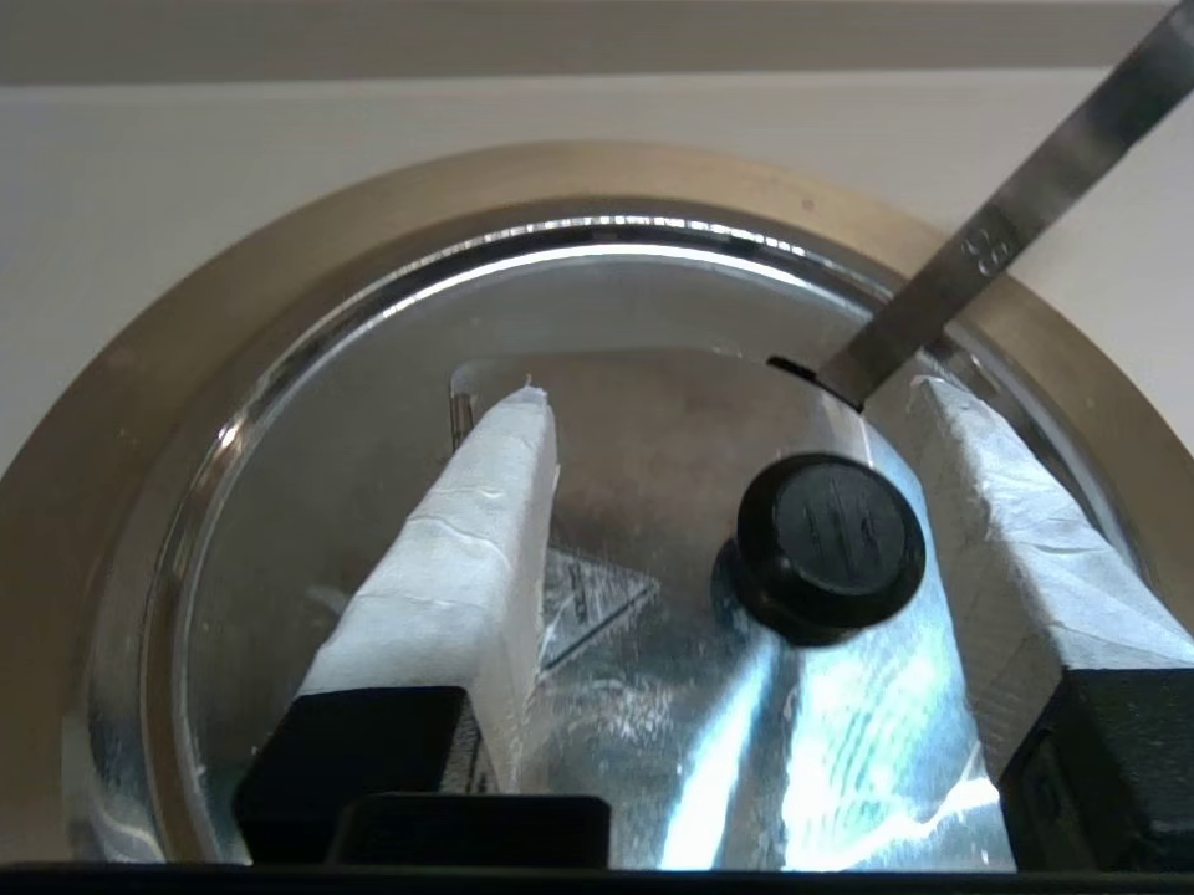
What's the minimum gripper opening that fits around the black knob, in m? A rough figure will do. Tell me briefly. Roughly 0.04 m.
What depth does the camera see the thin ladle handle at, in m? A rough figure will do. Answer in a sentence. It's about 0.19 m away.
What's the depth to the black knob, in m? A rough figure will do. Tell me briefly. Looks like 0.18 m.
